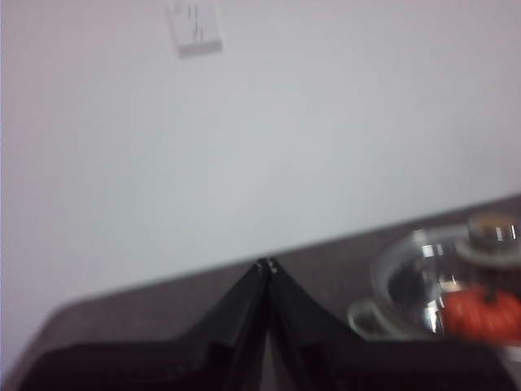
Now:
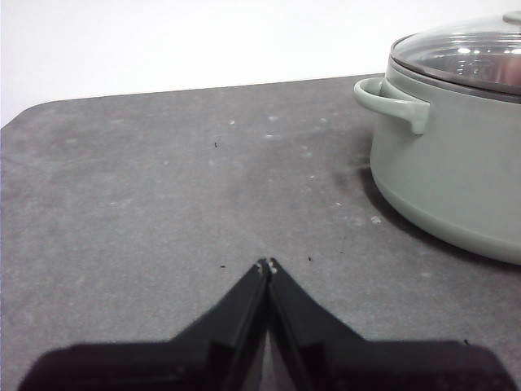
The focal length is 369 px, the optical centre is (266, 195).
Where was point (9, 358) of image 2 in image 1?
out of view
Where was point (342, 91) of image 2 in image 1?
[336, 261]
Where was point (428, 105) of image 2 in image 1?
hidden
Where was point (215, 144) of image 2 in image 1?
hidden
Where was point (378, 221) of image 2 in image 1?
out of view
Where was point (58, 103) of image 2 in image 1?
[83, 308]
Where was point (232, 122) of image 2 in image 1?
hidden
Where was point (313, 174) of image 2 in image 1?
hidden
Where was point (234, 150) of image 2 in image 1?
hidden
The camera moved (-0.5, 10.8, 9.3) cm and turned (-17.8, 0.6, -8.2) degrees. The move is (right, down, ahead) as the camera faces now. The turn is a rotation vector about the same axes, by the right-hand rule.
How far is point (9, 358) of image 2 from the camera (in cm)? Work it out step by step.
In image 1: out of view, so can't triangulate
Estimated depth ~ 24.1 cm
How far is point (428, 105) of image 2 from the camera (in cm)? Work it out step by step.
In image 1: hidden, so can't triangulate
Estimated depth ~ 26.4 cm
